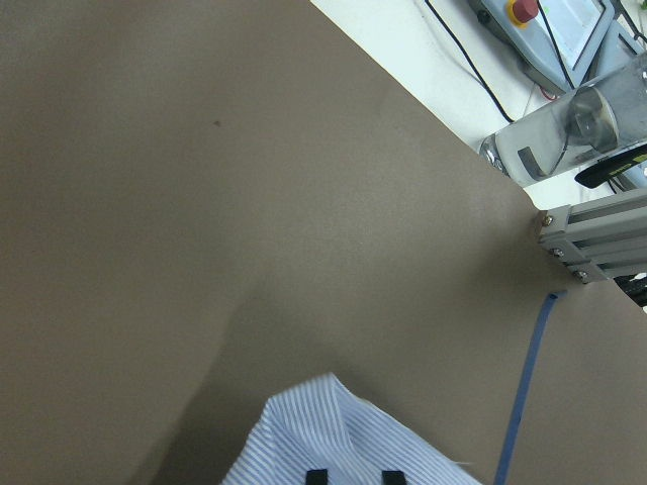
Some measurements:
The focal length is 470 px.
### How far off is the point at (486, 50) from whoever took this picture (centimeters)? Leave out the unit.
56.6

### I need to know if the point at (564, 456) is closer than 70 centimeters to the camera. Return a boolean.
True

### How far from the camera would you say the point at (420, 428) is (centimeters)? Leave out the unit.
29.1

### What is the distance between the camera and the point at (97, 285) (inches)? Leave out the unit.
8.6

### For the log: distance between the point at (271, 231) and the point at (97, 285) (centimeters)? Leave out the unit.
9.4

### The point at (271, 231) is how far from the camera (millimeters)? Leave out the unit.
267

